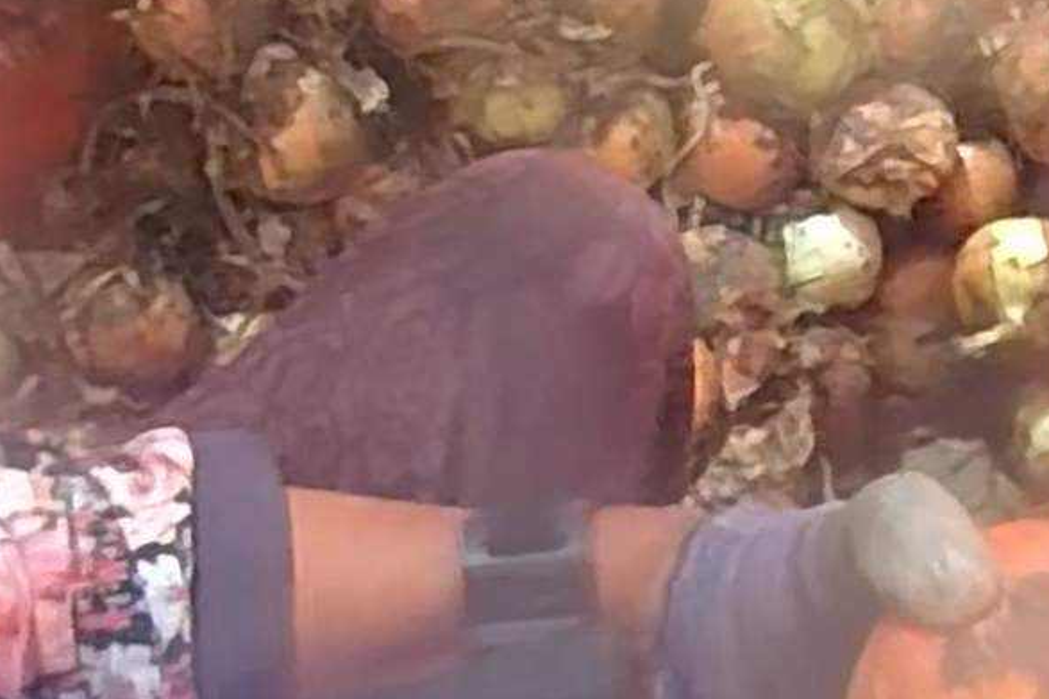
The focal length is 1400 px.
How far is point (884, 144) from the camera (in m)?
0.824
